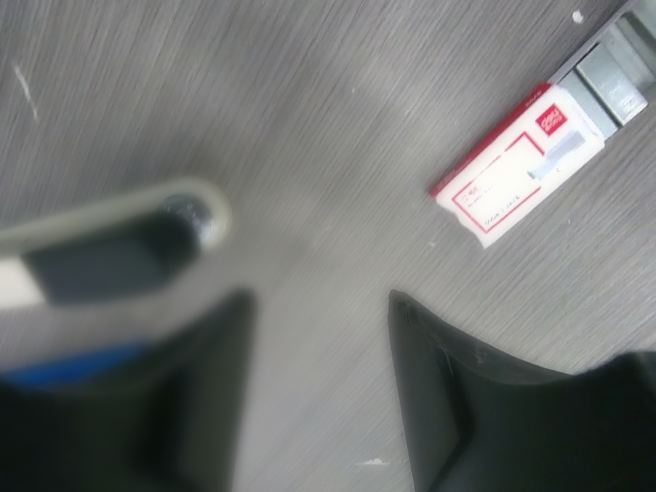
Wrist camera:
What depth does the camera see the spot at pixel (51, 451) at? 45 mm
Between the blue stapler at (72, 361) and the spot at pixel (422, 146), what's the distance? 234 mm
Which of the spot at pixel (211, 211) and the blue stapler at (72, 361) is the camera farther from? The blue stapler at (72, 361)
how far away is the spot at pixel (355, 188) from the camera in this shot 196 mm
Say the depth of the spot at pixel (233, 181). 196 mm
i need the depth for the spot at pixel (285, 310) 226 mm
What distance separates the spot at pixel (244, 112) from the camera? 182 mm
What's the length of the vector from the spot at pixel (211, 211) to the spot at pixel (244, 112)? 49 mm
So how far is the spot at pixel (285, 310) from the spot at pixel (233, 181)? 77 mm
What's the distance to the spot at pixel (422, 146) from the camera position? 188 mm
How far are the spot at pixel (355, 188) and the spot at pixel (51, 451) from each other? 166 mm
